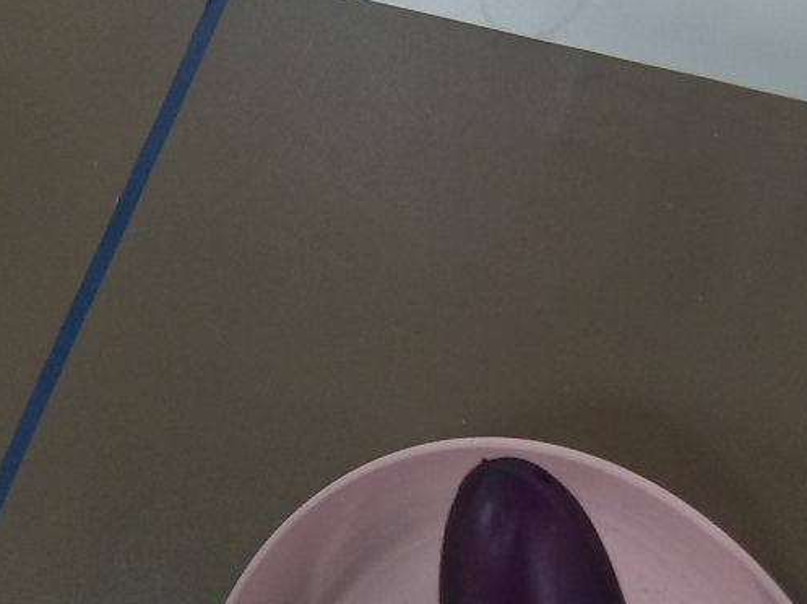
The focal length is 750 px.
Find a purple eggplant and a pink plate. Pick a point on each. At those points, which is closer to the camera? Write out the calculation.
Purple eggplant: pixel (530, 595), depth ≈ 14.7 cm
Pink plate: pixel (338, 591), depth ≈ 24.9 cm
Compare the depths: 14.7 < 24.9
Closer: purple eggplant
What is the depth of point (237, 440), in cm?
28.9
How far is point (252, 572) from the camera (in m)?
0.24
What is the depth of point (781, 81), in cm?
34.3
